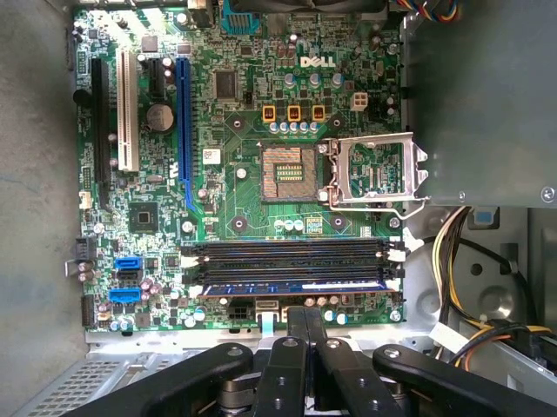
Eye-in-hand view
Operator: If this image loads line by line from the bottom up, which of the ram near (296,284) or the empty processor socket near (283,169) appears on screen first?
Robot: The ram
Operator: In top-left-origin pixel coordinates, is the y of the ram near (296,284) minus the y of the empty processor socket near (283,169) negative or positive?
Robot: Positive
